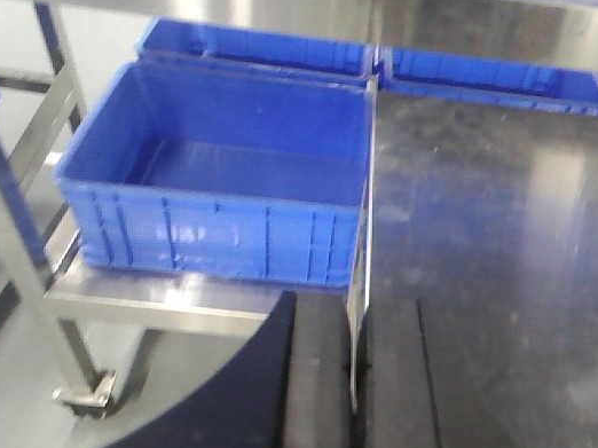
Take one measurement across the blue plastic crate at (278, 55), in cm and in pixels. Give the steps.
True size ≈ 45.8 cm
Opposite edges: (141, 38), (371, 67)
Size in pixels = √((371 - 141)² + (67 - 38)²) = 232 px
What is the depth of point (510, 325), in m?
0.360
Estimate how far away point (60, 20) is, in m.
1.273
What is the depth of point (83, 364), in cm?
97.7
